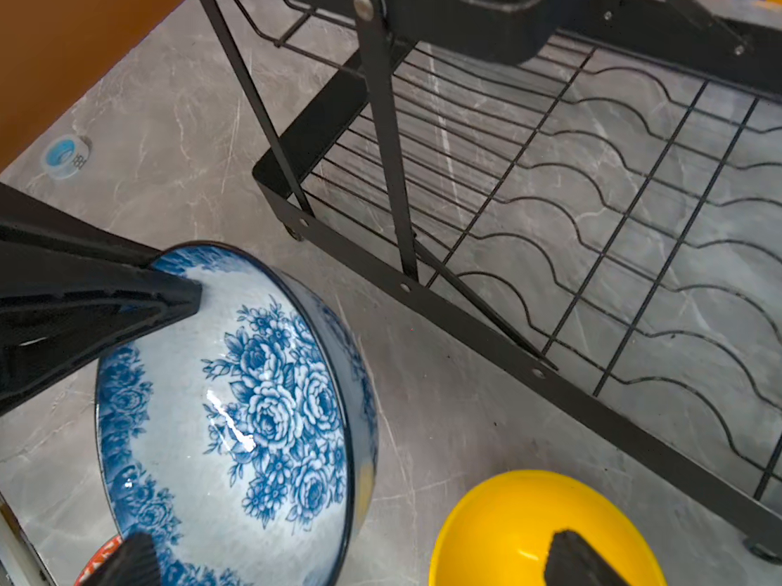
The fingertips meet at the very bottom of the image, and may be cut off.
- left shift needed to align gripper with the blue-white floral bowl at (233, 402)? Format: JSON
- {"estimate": true}
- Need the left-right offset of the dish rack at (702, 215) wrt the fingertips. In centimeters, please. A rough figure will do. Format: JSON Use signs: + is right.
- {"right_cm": 25}
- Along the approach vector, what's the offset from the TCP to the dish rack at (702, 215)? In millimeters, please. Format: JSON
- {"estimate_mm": 264}
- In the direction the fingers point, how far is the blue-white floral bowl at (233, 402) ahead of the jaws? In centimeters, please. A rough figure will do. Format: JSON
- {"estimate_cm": 10}
